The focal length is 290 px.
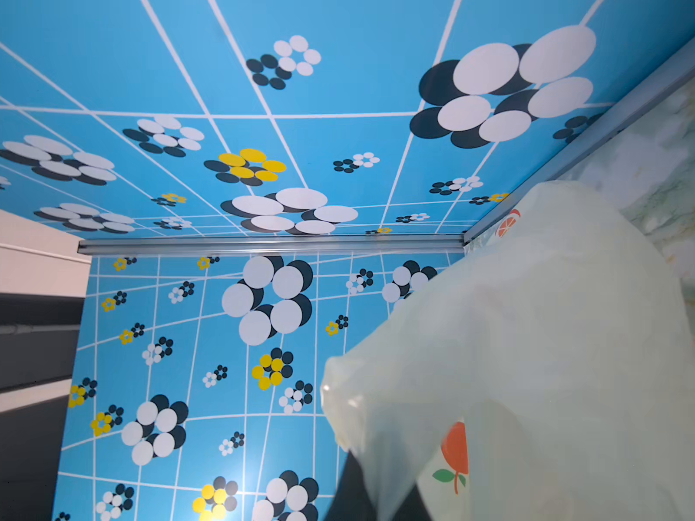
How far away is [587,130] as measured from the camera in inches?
11.82

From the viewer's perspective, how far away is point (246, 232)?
2.366 feet

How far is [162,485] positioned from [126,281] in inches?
17.75

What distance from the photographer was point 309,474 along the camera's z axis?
68.2cm

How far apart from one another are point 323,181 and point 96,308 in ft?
2.27

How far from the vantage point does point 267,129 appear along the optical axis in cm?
34.7

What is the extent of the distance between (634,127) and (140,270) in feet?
3.14

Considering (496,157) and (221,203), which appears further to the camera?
(221,203)

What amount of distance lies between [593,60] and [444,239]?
51.3 cm

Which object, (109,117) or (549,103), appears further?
(109,117)

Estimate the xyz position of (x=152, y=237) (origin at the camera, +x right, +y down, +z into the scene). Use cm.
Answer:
(-47.2, -5.4, 75.6)

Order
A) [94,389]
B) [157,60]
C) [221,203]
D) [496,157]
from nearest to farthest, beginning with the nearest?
[157,60] < [496,157] < [221,203] < [94,389]

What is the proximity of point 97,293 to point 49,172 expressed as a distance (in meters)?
0.41

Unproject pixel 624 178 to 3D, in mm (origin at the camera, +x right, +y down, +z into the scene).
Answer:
(250, -70, 239)

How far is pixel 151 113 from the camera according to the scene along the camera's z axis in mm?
329

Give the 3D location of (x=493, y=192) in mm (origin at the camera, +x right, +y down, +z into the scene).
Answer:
(256, -111, 486)

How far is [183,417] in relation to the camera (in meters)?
0.72

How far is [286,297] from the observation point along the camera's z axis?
755mm

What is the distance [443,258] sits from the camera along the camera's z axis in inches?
29.31

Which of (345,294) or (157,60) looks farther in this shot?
(345,294)

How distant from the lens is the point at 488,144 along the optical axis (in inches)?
13.96

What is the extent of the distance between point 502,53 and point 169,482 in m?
0.94

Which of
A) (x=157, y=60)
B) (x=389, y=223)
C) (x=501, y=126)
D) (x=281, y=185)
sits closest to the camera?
(x=157, y=60)
